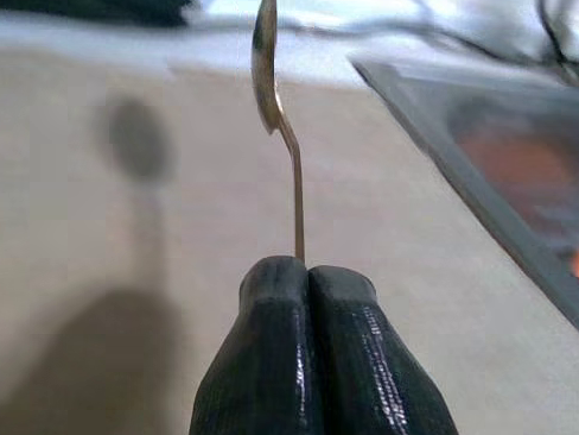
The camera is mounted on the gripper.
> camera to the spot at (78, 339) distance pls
around 137 millimetres
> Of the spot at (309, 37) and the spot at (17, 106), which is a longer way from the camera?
the spot at (309, 37)
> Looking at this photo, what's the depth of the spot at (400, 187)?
around 252 millimetres
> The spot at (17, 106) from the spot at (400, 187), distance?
around 197 millimetres
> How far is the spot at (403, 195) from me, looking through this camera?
around 246 millimetres
